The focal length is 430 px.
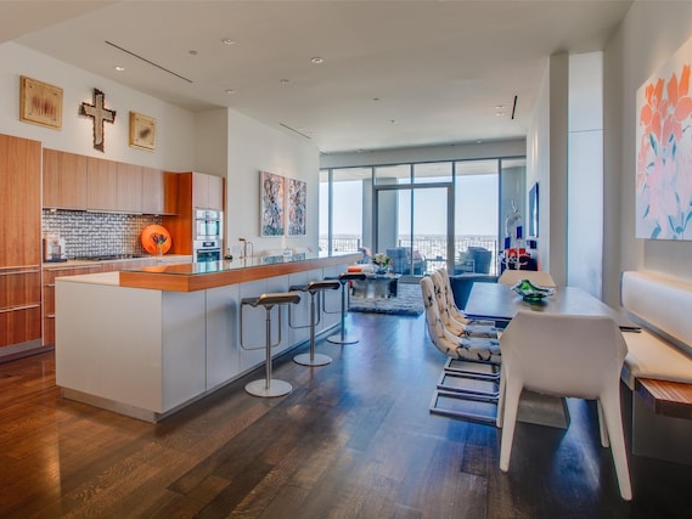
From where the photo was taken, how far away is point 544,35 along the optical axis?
4.40m

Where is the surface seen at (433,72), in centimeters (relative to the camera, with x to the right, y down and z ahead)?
(108, -232, 538)

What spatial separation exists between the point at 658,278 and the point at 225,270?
2.93 meters

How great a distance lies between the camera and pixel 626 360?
7.51 ft

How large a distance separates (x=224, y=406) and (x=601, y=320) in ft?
8.01

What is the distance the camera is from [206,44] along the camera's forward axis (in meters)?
4.51

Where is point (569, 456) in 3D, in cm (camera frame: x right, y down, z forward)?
(126, 111, 246)

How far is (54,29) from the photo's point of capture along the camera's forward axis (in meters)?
4.14

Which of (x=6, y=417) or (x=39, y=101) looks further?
(x=39, y=101)

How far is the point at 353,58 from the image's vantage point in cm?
491

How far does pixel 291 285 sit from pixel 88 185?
279 centimetres

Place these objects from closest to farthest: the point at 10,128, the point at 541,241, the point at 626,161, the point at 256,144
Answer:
the point at 626,161
the point at 10,128
the point at 541,241
the point at 256,144

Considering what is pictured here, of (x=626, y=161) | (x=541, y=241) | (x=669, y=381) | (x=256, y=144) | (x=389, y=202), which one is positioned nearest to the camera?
(x=669, y=381)

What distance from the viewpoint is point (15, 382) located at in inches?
140

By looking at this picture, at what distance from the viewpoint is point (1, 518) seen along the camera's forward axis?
1855mm

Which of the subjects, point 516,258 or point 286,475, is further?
point 516,258

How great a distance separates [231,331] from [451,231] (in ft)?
23.7

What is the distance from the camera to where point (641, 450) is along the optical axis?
2.50 metres

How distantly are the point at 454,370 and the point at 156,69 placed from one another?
4801 millimetres

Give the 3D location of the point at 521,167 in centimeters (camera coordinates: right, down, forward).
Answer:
(379, -200, 944)

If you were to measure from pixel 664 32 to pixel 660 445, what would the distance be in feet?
8.65

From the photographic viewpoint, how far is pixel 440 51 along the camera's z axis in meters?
4.75

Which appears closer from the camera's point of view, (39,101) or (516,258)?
(39,101)
